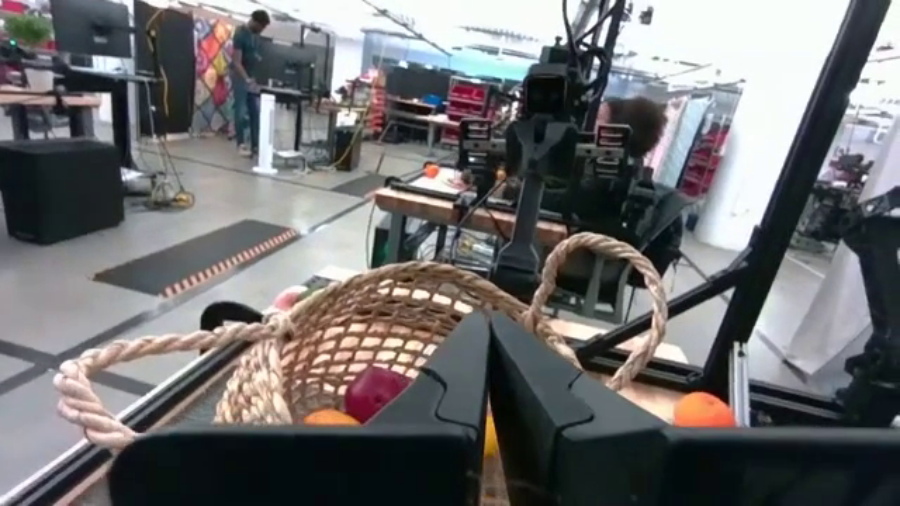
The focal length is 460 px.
Would you say the pink fruit at column 380, row 384 sits to the left of the gripper? Yes or no?

Yes.

Would a 10 centimeters advance along the gripper axis move the fingertips beyond the level of the pink fruit at column 380, row 384? Yes or no?

No.

So the gripper's too close to the pink fruit at column 380, row 384 — which way should it move in the image, up or down?

Up.

Do the jaws appear to the left of the basket at column 376, row 321? Yes or no?

No.

